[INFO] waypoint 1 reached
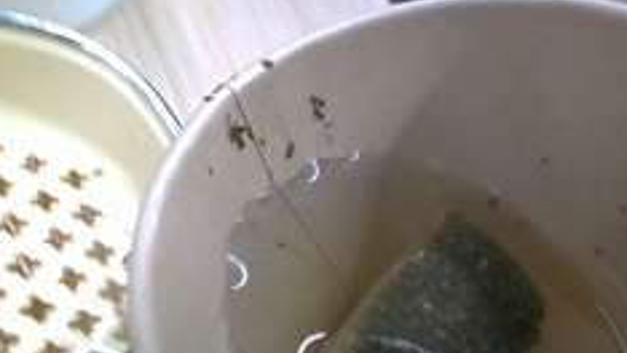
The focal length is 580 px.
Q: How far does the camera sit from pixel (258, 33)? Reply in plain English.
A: The depth is 43.0 centimeters.
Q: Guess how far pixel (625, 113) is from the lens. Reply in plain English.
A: I'd say 10.4 centimeters.
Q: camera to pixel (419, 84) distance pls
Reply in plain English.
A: Depth: 12.1 centimeters.
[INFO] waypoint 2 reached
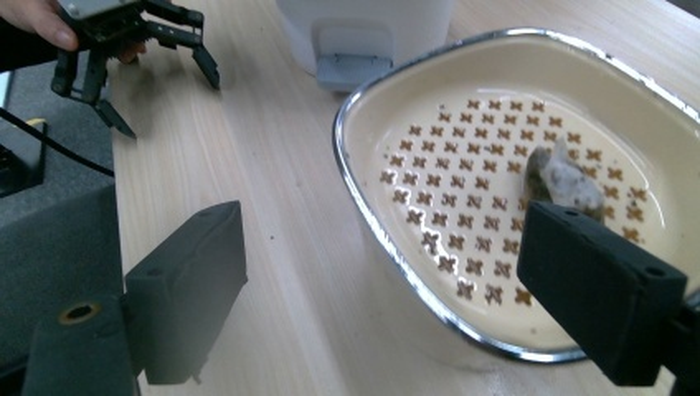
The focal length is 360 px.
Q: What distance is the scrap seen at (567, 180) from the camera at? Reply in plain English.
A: Depth: 14.0 centimeters.
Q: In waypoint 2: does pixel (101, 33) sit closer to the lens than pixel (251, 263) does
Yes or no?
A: No.
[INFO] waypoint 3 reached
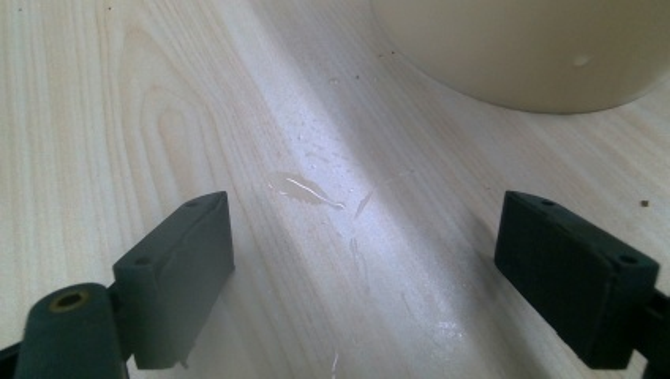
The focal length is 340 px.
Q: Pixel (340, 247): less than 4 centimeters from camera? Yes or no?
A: No.
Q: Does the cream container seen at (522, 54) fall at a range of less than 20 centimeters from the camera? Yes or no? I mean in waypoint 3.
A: Yes.
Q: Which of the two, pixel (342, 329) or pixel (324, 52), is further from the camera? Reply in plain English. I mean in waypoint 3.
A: The farther one is pixel (324, 52).
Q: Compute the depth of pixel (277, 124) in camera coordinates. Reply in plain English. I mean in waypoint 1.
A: Around 11.1 centimeters.
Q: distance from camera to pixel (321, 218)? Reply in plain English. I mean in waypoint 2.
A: It's roughly 28.5 centimeters from the lens.
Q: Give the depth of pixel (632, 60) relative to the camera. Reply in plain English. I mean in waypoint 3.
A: It's about 10.8 centimeters away.
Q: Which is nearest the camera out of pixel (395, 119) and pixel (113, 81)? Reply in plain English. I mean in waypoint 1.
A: Pixel (395, 119).
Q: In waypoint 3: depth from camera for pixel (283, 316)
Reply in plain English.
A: Around 9.6 centimeters.
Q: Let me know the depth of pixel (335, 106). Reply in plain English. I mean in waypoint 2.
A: That's 34.9 centimeters.
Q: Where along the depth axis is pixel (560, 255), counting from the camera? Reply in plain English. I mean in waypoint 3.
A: Pixel (560, 255) sits about 7.0 centimeters away.
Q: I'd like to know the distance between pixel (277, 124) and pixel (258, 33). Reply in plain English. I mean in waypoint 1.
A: Just about 33.3 centimeters.
